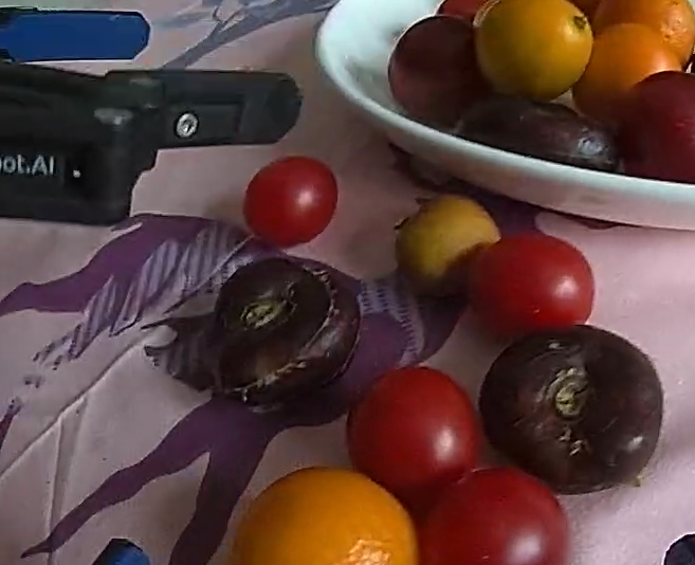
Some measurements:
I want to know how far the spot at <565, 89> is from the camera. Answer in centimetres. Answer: about 19.4 centimetres
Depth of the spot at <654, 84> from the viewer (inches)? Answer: about 6.7 inches
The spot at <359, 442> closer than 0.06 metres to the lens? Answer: no
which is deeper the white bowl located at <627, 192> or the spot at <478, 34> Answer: the spot at <478, 34>
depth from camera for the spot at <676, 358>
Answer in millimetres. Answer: about 154 millimetres
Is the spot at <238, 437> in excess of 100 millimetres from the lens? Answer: yes
